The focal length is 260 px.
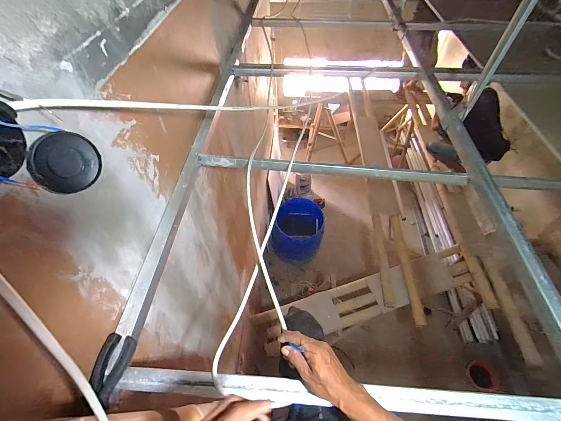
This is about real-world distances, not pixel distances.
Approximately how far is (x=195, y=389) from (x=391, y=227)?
2.172 metres

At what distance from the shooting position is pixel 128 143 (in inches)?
21.35

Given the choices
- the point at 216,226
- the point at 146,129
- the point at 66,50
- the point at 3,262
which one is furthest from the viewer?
the point at 216,226

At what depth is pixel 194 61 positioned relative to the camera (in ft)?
2.753

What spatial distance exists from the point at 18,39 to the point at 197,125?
55.2cm

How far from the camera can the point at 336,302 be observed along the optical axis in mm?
1992

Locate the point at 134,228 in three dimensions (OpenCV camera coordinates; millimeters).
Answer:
(-322, 41, 577)

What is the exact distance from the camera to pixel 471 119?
7.058 ft

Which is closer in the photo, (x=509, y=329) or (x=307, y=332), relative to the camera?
(x=307, y=332)

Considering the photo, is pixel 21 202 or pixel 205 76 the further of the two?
pixel 205 76

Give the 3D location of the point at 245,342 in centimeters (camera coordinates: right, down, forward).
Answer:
(-25.2, 93.9, 186.2)

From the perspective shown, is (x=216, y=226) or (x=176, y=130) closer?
(x=176, y=130)

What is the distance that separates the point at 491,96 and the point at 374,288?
1675 millimetres

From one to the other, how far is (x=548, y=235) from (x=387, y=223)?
1.012m

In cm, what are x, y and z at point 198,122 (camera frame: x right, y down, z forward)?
(-27.7, -29.7, 89.0)

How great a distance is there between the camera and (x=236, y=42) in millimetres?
1231

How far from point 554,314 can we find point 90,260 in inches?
33.80

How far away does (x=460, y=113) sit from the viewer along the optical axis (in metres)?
0.832

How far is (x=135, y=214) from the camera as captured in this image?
576 mm

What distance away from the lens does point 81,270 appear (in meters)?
0.439

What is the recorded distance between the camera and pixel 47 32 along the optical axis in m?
0.370

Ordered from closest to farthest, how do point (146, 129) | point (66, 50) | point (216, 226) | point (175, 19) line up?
1. point (66, 50)
2. point (146, 129)
3. point (175, 19)
4. point (216, 226)

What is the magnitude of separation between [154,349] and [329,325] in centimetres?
149.8
